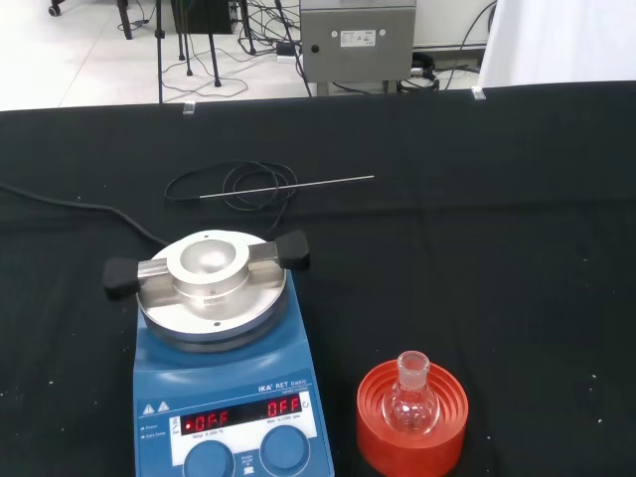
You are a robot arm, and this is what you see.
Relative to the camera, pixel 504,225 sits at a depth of 78.3 cm.
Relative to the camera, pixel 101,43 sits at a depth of 315.4 cm.
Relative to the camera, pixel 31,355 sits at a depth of 63.3 cm.
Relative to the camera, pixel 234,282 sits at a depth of 55.6 cm.
